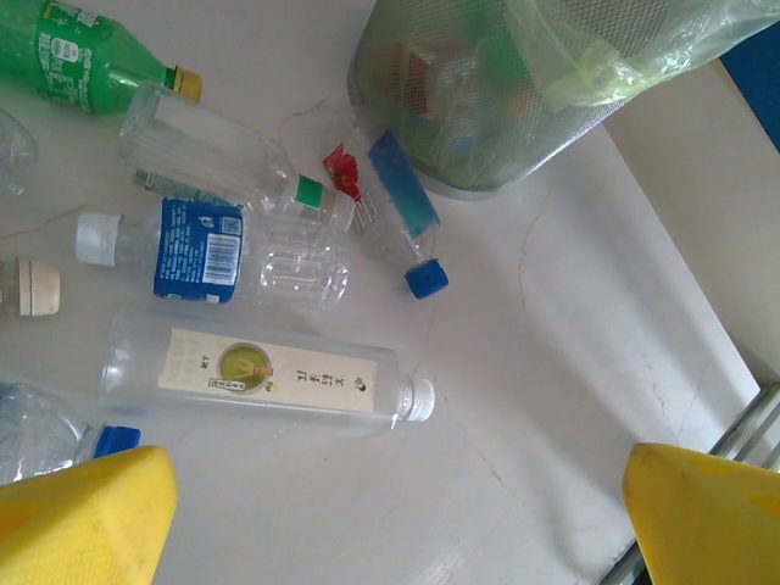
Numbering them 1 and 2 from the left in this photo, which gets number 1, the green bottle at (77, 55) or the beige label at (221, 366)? the green bottle
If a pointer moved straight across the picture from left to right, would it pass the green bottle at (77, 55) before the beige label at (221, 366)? yes
